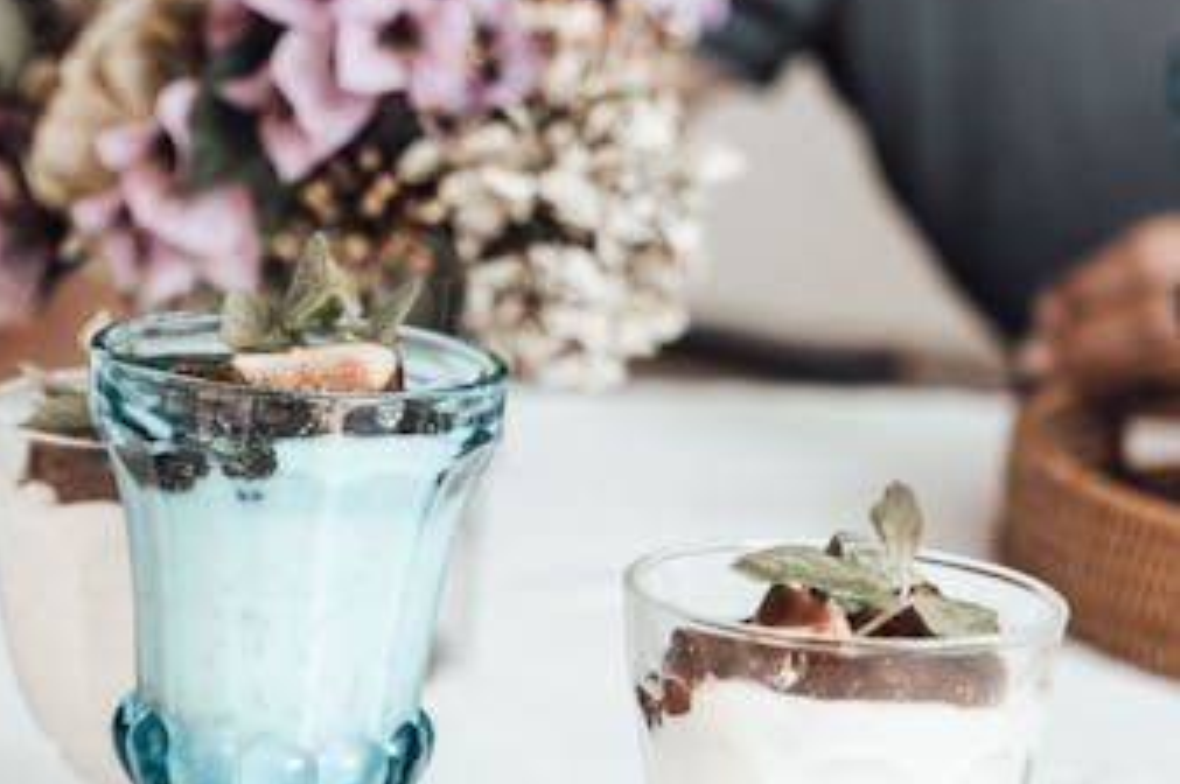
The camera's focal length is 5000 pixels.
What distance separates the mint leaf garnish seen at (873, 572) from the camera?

Depth: 938 millimeters.

